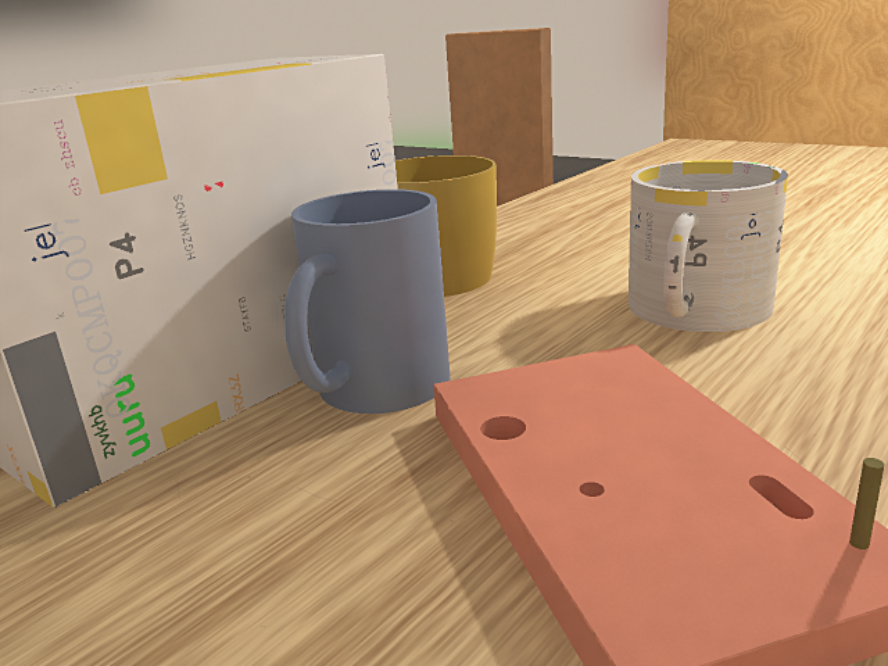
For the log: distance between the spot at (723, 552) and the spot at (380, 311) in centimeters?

19.0

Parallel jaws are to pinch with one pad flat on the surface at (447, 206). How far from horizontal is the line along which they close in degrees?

1

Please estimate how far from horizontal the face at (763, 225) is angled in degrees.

90

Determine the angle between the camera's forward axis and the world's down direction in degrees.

67

